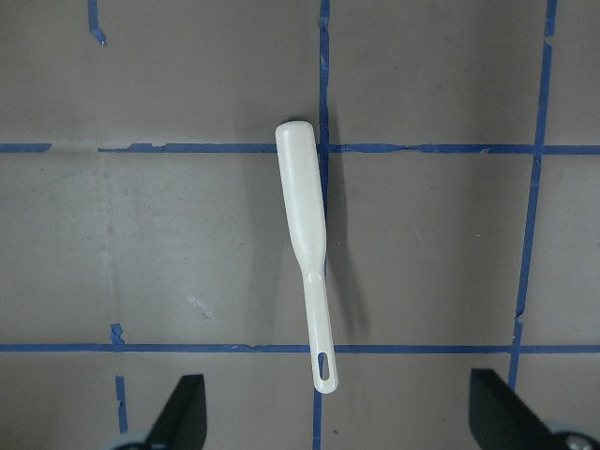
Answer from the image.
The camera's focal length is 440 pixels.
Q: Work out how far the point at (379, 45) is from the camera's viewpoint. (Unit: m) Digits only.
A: 0.460
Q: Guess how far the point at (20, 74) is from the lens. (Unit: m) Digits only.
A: 0.466
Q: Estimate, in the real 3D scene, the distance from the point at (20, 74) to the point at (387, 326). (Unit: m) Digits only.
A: 0.498
